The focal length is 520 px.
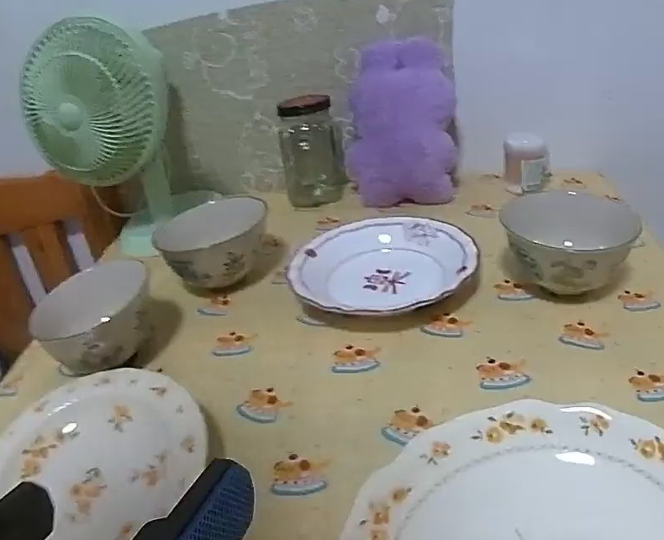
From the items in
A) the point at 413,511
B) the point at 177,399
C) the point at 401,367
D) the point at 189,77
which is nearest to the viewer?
the point at 413,511

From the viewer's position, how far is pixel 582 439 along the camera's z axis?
0.266 m

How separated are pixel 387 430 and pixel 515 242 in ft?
0.619

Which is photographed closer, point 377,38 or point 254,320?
point 254,320

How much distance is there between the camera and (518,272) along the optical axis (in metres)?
0.481

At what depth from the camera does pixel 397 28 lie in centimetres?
65.6

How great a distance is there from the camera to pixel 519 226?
450 mm

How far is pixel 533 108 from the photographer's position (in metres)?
0.678

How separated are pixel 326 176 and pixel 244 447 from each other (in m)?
0.422

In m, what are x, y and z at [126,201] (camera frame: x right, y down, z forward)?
(-0.359, -0.120, 0.842)

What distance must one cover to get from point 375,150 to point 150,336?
1.141 ft

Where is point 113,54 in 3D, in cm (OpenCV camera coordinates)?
(-25.3, -23.5, 50.2)

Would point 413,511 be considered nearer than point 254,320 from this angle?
Yes

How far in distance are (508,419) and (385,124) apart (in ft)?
1.433

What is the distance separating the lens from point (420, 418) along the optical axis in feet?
1.116

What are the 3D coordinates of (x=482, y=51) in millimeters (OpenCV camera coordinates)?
(193, -307, 653)

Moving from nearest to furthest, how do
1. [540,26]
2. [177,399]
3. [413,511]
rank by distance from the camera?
[413,511] < [177,399] < [540,26]

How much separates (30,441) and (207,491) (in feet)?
1.135

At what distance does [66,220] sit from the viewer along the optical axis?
0.861 meters

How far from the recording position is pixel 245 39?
69.1 cm

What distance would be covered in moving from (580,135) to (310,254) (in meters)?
0.453

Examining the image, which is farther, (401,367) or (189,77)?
(189,77)

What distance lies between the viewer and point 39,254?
0.881 metres
